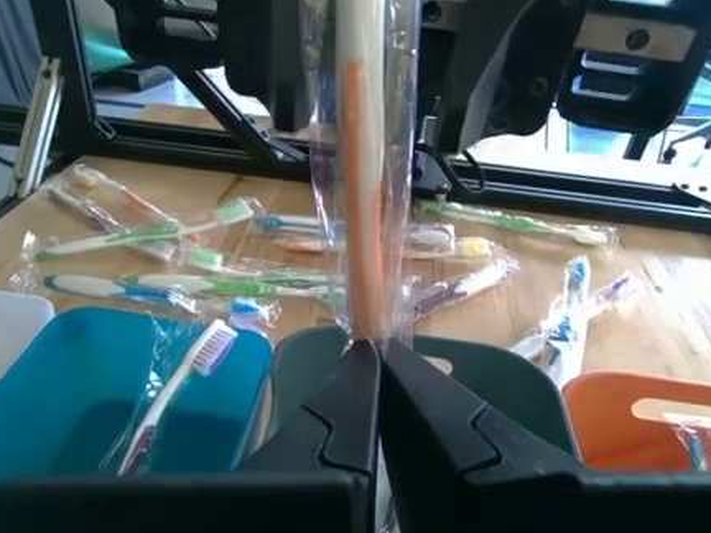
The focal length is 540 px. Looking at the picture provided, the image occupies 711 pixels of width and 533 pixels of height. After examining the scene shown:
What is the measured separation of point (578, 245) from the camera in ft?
1.744

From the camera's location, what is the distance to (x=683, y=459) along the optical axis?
286mm

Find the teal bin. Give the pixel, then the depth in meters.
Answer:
(109, 380), 0.324 meters

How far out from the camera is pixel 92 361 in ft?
1.031

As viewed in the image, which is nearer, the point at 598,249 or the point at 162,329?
the point at 162,329

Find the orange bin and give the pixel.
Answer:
(627, 438)

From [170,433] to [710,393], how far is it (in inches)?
11.78

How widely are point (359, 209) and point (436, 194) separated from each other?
1.629 ft

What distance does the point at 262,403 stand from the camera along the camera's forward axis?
26.8cm

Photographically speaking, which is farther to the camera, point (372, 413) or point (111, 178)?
point (111, 178)

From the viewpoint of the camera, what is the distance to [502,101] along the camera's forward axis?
0.530ft

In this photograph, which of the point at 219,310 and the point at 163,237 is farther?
the point at 163,237

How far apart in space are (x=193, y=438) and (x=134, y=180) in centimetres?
34.6

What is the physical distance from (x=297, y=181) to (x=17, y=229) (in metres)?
0.278

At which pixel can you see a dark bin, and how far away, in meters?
[487, 380], 0.288 meters

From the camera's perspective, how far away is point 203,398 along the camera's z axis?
33.0cm

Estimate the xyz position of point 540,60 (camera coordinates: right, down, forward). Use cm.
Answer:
(5.3, -6.0, 15.6)

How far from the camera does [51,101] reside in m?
0.536

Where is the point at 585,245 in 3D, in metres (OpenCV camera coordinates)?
(0.225, -0.020, 0.533)

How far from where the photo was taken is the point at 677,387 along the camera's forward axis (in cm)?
27.9
